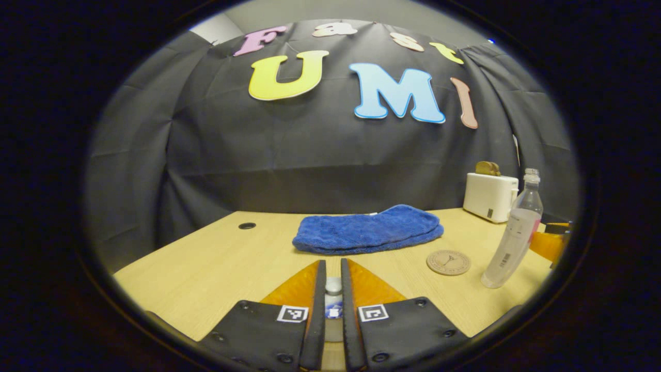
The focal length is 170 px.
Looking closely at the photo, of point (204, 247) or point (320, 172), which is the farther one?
point (320, 172)

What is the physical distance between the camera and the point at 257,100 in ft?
1.742

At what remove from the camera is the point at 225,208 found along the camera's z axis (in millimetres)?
638

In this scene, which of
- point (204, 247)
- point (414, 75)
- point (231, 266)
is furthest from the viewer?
point (414, 75)

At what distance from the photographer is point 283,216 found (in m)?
0.606

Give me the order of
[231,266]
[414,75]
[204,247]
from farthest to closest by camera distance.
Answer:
[414,75] → [204,247] → [231,266]

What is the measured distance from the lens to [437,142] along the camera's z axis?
548mm

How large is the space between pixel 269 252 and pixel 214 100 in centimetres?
76.6

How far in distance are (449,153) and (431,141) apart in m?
0.103

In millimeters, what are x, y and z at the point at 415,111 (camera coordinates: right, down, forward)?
(335, -353, 527)

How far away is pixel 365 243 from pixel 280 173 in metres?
0.421

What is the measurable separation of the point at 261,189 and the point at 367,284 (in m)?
0.604

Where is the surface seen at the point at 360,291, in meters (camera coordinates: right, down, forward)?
(0.018, 0.072, 0.084)

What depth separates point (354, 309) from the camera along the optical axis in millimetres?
65

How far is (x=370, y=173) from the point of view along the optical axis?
0.592 meters

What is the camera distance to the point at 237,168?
58.0 centimetres

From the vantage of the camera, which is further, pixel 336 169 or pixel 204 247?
pixel 336 169

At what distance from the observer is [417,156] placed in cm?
56.9

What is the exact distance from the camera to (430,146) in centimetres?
55.6

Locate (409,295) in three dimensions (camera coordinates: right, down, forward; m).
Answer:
(0.117, 0.179, 0.178)

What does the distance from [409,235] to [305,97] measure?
62.8 centimetres

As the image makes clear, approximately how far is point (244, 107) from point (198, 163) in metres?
0.347
